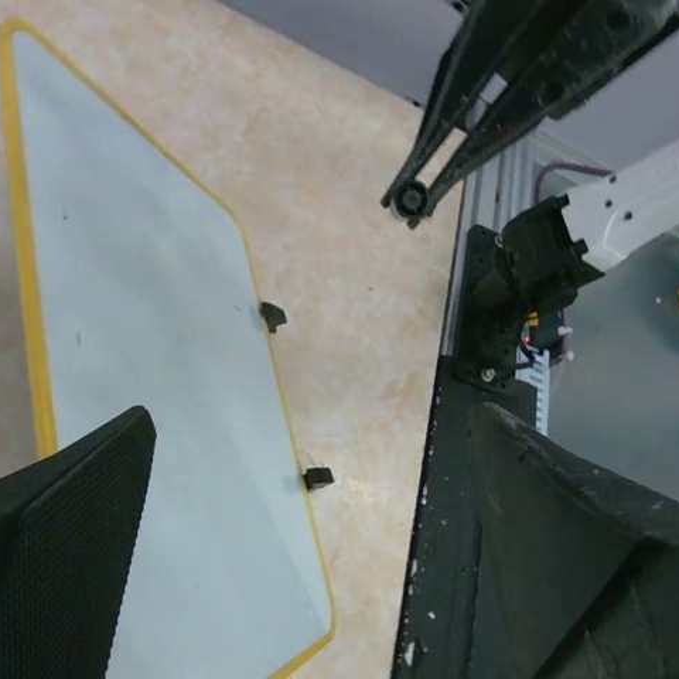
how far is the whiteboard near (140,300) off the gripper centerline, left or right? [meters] Left 0.093 meters.
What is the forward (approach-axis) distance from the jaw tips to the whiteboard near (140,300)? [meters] 0.148 meters.
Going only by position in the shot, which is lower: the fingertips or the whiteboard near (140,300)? The fingertips.
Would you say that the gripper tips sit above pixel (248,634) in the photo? Yes.
